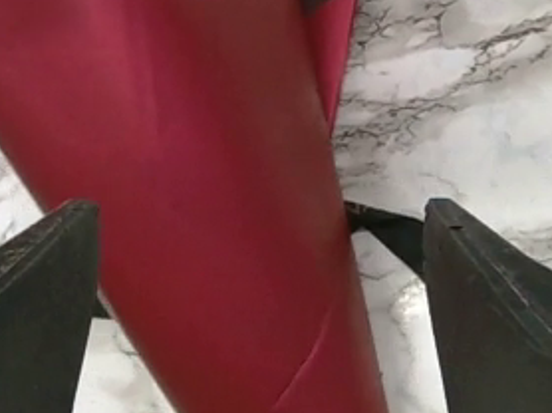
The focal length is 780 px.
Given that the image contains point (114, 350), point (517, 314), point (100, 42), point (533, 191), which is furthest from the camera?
point (114, 350)

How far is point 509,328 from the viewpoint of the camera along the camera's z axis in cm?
9.2

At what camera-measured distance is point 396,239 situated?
374 mm

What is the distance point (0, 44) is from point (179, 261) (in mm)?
104

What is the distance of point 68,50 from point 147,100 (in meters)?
0.03

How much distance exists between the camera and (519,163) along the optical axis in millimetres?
359

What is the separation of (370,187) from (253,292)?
102mm

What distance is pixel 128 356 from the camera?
42.3 centimetres

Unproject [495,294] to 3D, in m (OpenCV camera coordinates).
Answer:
(0.027, 0.011, 0.098)

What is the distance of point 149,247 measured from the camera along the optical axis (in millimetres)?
300

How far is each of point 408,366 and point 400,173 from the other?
9.0cm

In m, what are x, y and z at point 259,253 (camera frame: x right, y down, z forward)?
(-0.007, 0.018, 0.313)

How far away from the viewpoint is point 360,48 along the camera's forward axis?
1.330 feet

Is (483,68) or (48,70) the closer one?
(48,70)

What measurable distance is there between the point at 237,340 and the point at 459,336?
200 millimetres

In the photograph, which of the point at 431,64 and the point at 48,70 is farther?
the point at 431,64

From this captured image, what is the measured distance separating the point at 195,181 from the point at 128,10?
2.68 inches

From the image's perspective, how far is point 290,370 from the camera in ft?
1.06

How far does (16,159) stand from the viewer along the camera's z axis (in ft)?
1.01

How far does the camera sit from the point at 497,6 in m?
0.38

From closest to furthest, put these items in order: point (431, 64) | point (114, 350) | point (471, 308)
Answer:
point (471, 308)
point (431, 64)
point (114, 350)

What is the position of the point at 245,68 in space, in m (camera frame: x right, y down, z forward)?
(-0.013, -0.059, 0.327)

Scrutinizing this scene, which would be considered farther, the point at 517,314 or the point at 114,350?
the point at 114,350
